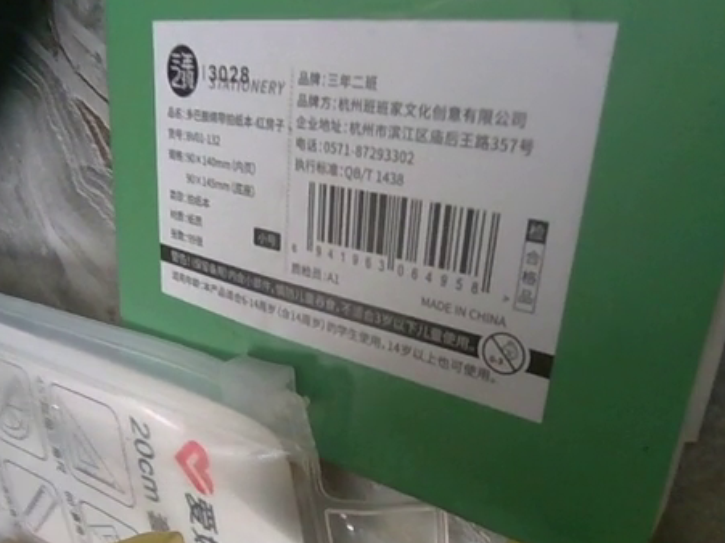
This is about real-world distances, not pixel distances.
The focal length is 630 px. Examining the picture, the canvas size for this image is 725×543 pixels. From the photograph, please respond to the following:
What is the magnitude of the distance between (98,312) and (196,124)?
0.214 feet

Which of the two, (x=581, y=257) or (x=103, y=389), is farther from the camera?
(x=103, y=389)

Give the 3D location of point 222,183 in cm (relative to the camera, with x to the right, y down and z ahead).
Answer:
(-2.0, -1.2, 8.8)

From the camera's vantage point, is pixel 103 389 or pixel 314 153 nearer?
pixel 314 153

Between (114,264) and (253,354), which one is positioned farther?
(114,264)

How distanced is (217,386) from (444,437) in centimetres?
3.9

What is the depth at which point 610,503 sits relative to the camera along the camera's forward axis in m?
0.066

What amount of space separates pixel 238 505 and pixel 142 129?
63 mm

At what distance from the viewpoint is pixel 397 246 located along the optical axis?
7.4cm

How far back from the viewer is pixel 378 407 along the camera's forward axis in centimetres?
8.0

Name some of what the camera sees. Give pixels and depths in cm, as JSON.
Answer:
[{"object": "white packet", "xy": [95, 460], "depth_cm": 12.7}, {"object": "green pack", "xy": [468, 172], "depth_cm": 6.8}]

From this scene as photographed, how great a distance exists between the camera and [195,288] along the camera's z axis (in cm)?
9.6

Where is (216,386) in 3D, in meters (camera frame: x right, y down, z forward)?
(-0.023, 0.018, 0.097)

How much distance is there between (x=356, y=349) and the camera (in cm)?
8.0

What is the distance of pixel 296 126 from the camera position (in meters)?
0.079

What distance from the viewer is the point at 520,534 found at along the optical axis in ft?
0.240

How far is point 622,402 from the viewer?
63 mm
